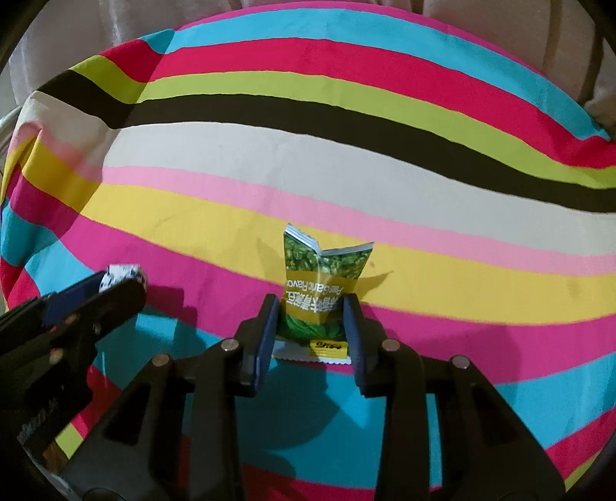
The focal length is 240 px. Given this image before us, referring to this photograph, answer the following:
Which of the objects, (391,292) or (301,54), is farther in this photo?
(301,54)

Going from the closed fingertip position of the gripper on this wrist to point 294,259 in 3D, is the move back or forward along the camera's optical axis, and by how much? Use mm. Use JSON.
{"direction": "back", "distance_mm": 24}

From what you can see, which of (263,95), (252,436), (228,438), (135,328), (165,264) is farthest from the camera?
(263,95)

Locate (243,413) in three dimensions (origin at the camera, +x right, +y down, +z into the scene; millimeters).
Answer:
(-32, 82, 92)

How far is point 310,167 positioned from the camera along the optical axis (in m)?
0.175

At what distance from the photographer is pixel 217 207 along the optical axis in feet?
0.521

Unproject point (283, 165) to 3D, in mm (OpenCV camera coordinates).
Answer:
(-20, -62, 177)

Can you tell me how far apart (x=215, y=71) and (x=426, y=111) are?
237 mm

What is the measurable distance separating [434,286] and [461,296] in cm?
2.1

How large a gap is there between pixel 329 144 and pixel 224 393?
18.3 cm

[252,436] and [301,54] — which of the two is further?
[301,54]

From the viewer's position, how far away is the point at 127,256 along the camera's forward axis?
136 mm

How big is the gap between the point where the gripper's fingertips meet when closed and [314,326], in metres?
0.021

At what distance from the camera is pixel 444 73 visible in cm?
18.3

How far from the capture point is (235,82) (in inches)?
8.08

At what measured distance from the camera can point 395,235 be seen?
0.148 meters

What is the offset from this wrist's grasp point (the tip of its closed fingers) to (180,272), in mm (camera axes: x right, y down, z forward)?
(-80, -20, 3)

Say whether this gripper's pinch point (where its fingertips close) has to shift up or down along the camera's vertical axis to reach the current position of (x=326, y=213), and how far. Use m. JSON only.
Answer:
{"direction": "up", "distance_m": 0.058}

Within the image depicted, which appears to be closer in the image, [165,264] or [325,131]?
[165,264]

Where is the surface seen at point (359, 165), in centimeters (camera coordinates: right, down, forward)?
(3.9, -6.2, 17.5)

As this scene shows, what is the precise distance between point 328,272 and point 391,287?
4.9 cm

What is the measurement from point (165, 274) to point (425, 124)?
0.815 feet

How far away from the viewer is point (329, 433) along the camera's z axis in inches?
3.35

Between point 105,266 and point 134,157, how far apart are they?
0.397 feet

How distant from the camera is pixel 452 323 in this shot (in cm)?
11.4

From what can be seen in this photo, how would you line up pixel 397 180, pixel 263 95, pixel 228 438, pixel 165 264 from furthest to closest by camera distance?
pixel 263 95 → pixel 397 180 → pixel 165 264 → pixel 228 438

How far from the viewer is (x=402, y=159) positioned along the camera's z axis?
0.177 metres
